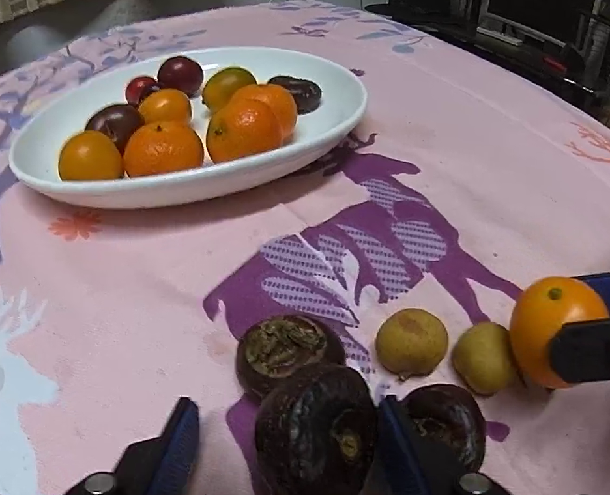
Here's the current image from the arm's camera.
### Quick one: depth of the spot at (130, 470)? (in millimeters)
75mm from the camera.

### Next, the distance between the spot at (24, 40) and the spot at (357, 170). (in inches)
It's about 40.1in.

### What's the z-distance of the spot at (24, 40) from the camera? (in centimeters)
I'd estimate 73.9cm.

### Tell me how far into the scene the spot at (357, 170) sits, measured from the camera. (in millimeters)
Somewhere near 243mm.

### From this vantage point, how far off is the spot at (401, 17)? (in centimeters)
I'd say 109.9cm.

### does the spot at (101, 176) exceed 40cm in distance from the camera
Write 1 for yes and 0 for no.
0

